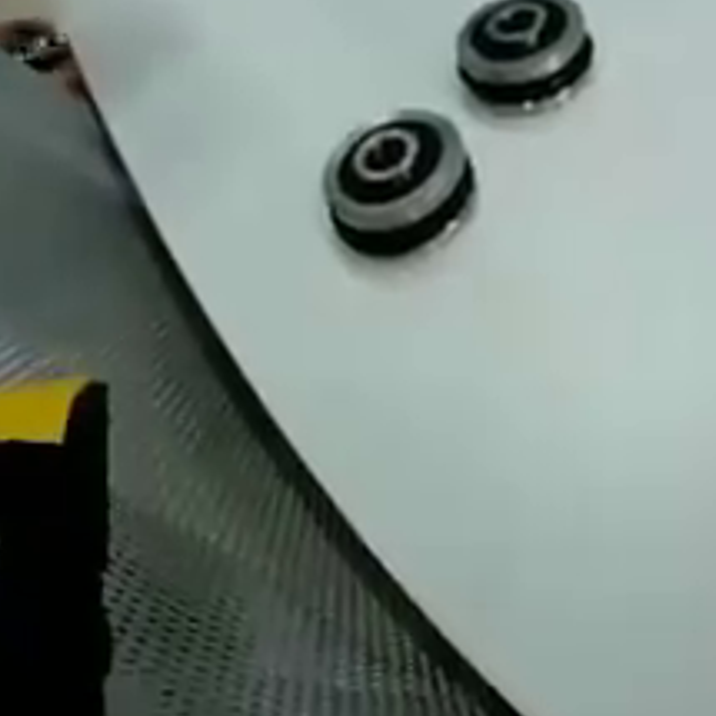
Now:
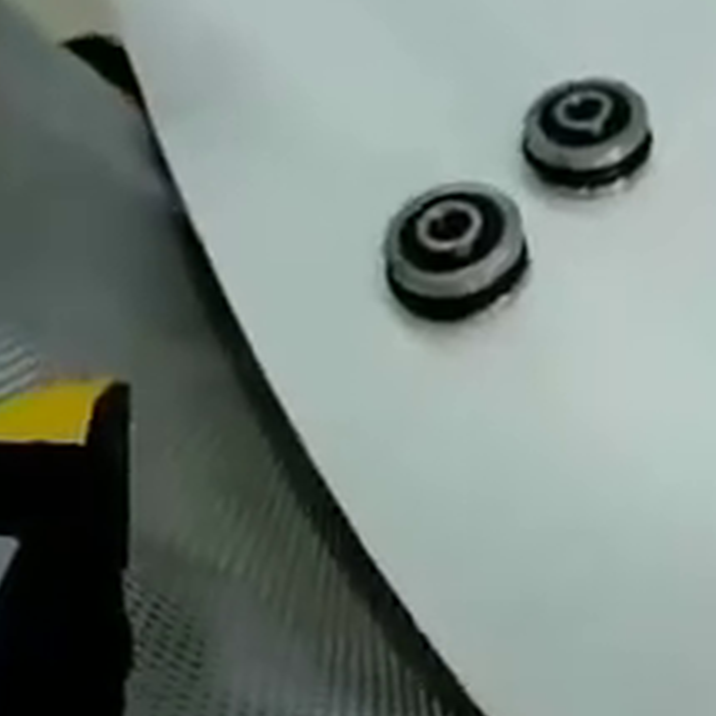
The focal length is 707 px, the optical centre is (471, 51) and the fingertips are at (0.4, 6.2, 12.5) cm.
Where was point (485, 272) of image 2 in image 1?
[427, 198]
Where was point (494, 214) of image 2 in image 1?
[431, 138]
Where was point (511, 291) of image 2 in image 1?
[457, 217]
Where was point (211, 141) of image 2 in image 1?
[156, 117]
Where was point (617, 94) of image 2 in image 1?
[552, 4]
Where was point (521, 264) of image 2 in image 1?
[465, 187]
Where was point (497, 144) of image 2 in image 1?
[433, 74]
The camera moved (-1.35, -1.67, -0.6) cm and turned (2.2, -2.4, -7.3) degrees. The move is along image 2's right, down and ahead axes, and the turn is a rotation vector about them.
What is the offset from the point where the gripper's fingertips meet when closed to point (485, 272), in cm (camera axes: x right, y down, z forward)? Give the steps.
Match in image 1: (427, 198)
Lens distortion: too large to triangulate
Depth by eye ≈ 19.0 cm
Right of the camera ≈ 0.4 cm
Down from the camera ≈ 6.2 cm
Offset = (right, down, depth) - fingertips = (0.4, 6.2, 19.0) - (0.4, 6.2, 12.5) = (0.0, 0.0, 6.5) cm
Between the fingers? no
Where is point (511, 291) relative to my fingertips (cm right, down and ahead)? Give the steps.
Match in image 1: (457, 217)
Lens distortion: too large to triangulate
Depth by eye ≈ 20.1 cm
Right of the camera ≈ 1.2 cm
Down from the camera ≈ 7.1 cm
Offset = (right, down, depth) - fingertips = (1.2, 7.1, 20.1) - (0.4, 6.2, 12.5) = (0.8, 0.9, 7.6) cm
Between the fingers? no
